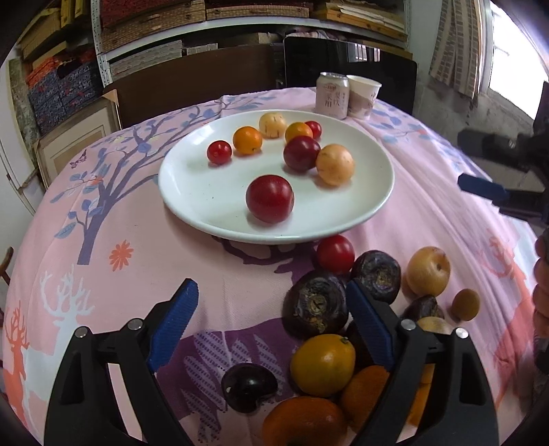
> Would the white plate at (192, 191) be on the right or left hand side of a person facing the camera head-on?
Right.
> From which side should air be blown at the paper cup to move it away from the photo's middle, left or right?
Left.
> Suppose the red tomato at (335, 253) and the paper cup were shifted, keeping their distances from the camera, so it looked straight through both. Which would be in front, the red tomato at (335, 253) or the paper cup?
The red tomato.
